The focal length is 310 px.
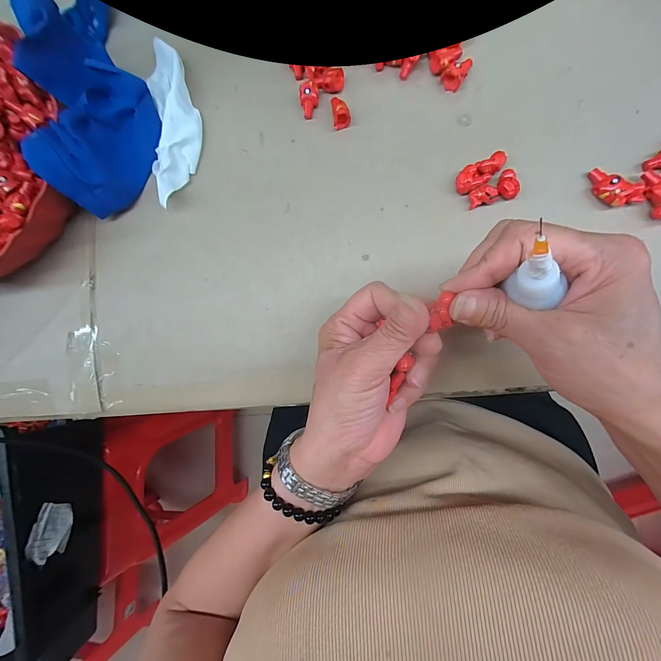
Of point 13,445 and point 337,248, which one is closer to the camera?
point 337,248

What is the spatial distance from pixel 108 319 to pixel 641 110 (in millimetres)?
466

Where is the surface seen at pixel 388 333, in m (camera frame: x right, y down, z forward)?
(0.033, 0.002, 0.172)

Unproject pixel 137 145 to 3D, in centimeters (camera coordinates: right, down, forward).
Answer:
(-17.3, -16.5, 27.5)

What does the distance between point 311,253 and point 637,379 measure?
0.710ft

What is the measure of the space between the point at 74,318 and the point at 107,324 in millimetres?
38

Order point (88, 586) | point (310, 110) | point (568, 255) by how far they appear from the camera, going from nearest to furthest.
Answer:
1. point (568, 255)
2. point (310, 110)
3. point (88, 586)

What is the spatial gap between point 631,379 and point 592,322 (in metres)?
0.03

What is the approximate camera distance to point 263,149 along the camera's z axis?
0.27 meters

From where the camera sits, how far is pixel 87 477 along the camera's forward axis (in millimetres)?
534

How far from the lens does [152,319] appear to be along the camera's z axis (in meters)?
0.28

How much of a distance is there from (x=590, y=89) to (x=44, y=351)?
519 mm

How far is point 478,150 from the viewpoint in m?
0.24

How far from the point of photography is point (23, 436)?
40.5 cm

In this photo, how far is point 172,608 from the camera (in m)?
0.25

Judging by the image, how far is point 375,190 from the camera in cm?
25.6

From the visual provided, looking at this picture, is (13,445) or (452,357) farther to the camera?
(13,445)

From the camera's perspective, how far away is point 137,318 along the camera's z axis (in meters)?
0.28

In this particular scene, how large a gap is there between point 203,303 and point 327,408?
160 mm

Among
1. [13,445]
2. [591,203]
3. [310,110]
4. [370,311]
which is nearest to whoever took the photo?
[370,311]

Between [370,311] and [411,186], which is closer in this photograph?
[370,311]

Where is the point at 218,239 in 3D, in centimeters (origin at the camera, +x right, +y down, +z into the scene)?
(-10.0, -8.2, 27.7)

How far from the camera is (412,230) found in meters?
0.25
